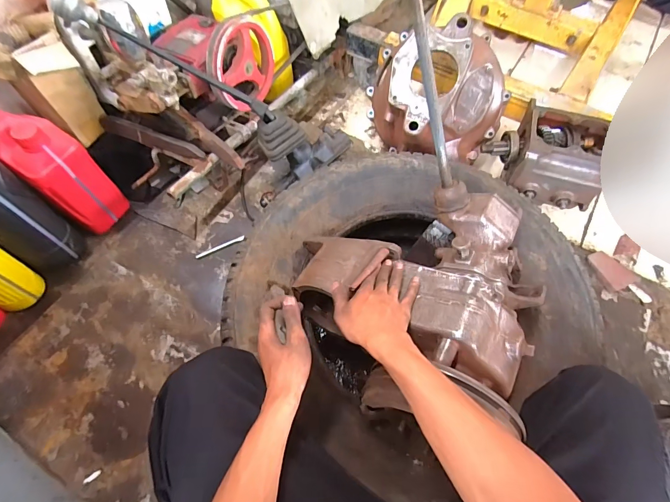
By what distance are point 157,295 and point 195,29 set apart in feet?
2.009

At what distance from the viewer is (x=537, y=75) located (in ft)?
4.280

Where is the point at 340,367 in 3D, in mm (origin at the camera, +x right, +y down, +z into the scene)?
(14, 249, 736)

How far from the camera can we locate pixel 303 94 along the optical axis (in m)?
1.112

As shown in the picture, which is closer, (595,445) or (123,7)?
(595,445)

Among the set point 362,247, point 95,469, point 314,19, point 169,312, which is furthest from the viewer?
point 314,19

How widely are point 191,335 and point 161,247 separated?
0.794 ft

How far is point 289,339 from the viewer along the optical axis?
1.417ft

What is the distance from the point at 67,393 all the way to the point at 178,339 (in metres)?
0.223

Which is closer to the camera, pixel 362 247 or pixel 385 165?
pixel 362 247

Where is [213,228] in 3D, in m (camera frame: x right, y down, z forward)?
(-0.300, -0.054, 0.899)

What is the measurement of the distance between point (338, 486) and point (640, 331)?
0.791 metres

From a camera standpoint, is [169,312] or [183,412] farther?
[169,312]

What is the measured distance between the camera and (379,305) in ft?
1.491

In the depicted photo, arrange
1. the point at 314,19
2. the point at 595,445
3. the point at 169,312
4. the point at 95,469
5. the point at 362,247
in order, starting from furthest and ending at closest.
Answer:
the point at 314,19 → the point at 169,312 → the point at 95,469 → the point at 362,247 → the point at 595,445

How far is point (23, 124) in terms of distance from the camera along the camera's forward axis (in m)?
0.675

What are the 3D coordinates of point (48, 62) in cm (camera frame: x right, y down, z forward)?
(-52.6, -34.6, 70.0)

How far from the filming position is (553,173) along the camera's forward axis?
81.3 centimetres

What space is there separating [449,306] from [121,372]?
0.667 m

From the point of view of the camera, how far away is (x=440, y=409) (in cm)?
33.3

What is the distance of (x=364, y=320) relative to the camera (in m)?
0.433

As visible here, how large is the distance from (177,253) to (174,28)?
0.515m

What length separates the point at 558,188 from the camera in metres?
0.810
